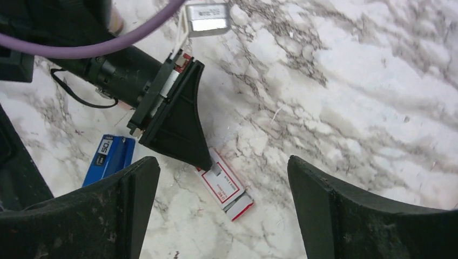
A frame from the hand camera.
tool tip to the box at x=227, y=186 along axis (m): 0.047
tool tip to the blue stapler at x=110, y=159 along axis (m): 0.073
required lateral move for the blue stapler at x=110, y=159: left
